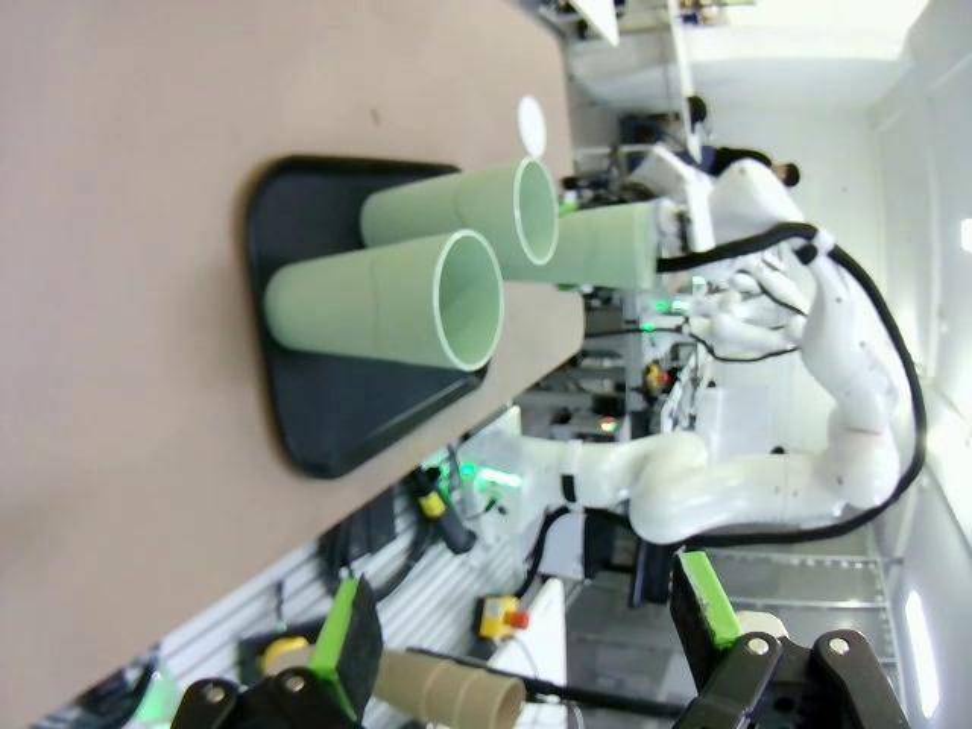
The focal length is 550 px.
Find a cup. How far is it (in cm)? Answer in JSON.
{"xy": [416, 302], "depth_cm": 30.7}
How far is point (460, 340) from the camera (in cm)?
37.4
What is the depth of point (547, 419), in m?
3.09
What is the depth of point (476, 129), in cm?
64.9
